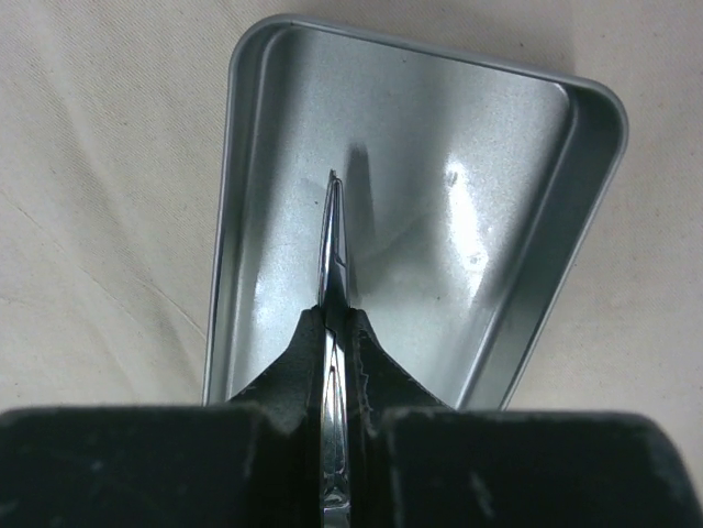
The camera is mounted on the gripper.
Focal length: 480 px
Query: How much distance separates the camera from the spot at (277, 278)?
Result: around 0.155 meters
Query: How much distance separates the camera from the spot at (445, 451)?
Result: around 0.032 meters
Query: How much distance separates the camera from the spot at (129, 377)?
Result: around 0.179 meters
Query: How much distance separates the camera from the spot at (572, 396)?
Result: around 0.168 meters
